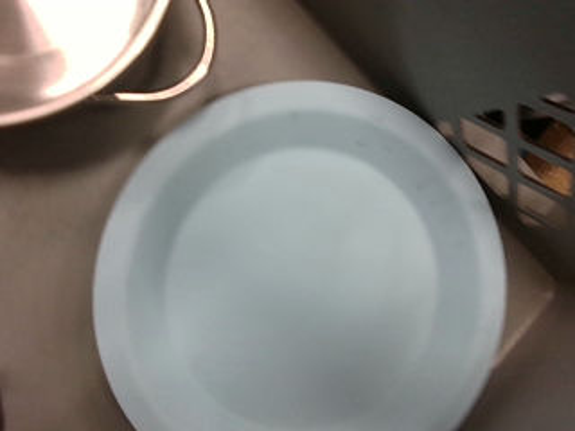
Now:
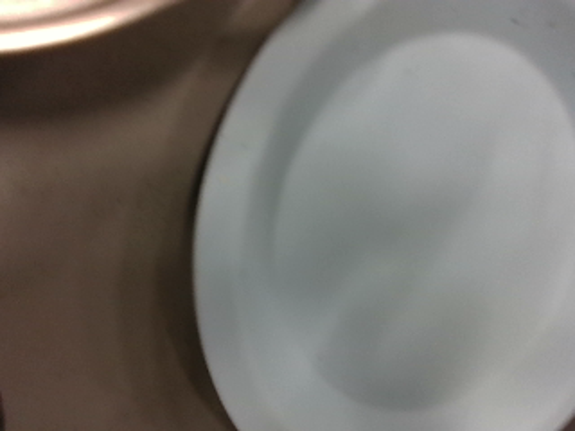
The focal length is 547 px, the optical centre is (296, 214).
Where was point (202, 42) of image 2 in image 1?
[132, 139]
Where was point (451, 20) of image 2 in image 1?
[307, 140]
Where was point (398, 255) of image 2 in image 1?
[264, 299]
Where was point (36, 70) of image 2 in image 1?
[31, 147]
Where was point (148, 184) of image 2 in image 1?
[85, 220]
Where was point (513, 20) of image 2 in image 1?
[357, 143]
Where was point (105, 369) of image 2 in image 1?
[39, 335]
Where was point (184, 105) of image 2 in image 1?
[115, 175]
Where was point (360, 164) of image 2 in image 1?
[236, 228]
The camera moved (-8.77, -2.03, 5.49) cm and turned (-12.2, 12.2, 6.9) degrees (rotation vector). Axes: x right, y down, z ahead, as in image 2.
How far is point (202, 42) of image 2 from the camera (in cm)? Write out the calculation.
Match in image 1: (132, 139)
Lens distortion: small
Without the rotation = (132, 139) rotated by (12.2, -12.2, -6.9) degrees = (-36, 32)
Shift in x = -36 − 202 = -238 px
Pixels from centre = -36 − 296 = -332 px
Depth = (focal length × move right − pixels from centre × move ahead) / shift = (547 × (-8.77) − (-332) × 5.49) / (-238) = (-4797.19 − (-1822.68)) / (-238) = -2974.51 / (-238) = 12.5 cm
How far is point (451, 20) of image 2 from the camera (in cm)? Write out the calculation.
Match in image 1: (307, 140)
Lens distortion: small
Without the rotation = (307, 140) rotated by (12.2, -12.2, -6.9) degrees = (169, 19)
Shift in x = 169 − 451 = -282 px
Pixels from centre = 169 − 296 = -127 px
Depth = (focal length × move right − pixels from centre × move ahead) / shift = (547 × (-8.77) − (-127) × 5.49) / (-282) = (-4797.19 − (-697.23)) / (-282) = -4099.96 / (-282) = 14.5 cm
